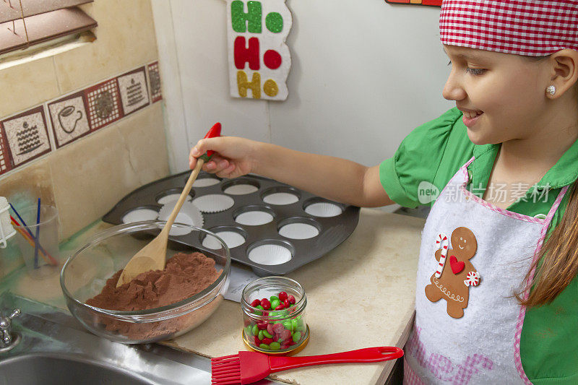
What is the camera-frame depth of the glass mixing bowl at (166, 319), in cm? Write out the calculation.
Opposite edges: (59, 282), (229, 282)
Real span across the line of sight ≈ 29.5 cm
Span in the image = 229 - 59 = 170 px
Focal length ≈ 550 px
Distance from the camera = focal length × real span / span in the image = 550 × 29.5 / 170 = 95.4 cm
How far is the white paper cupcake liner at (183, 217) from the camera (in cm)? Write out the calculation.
Opposite edges: (157, 218), (203, 218)
Real span across the line of sight ≈ 9.8 cm
Span in the image = 203 - 157 = 46 px
Distance from the camera = focal length × real span / span in the image = 550 × 9.8 / 46 = 117.2 cm
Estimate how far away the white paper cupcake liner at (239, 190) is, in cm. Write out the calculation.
Opposite edges: (224, 191), (258, 188)
Real span across the line of sight ≈ 8.0 cm
Span in the image = √((258 - 224)² + (191 - 188)²) = 34 px
Distance from the camera = focal length × real span / span in the image = 550 × 8.0 / 34 = 129.4 cm
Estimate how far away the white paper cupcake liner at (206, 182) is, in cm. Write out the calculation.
Opposite edges: (193, 183), (220, 181)
Real span across the line of sight ≈ 6.6 cm
Span in the image = √((220 - 193)² + (183 - 181)²) = 27 px
Distance from the camera = focal length × real span / span in the image = 550 × 6.6 / 27 = 134.4 cm
